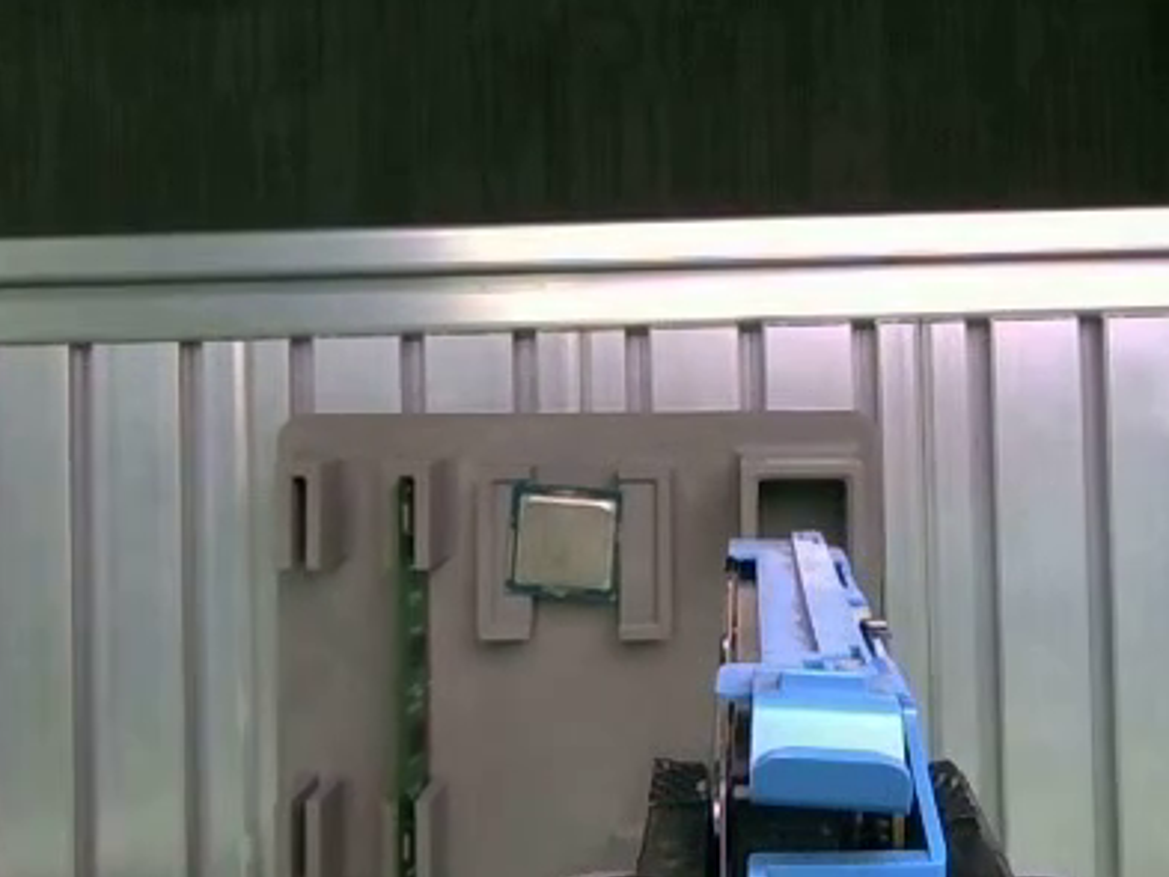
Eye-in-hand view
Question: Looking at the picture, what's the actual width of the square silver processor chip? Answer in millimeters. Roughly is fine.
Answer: The square silver processor chip: about 33 millimeters.

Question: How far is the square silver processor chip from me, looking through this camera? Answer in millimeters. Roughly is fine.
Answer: About 394 millimeters.

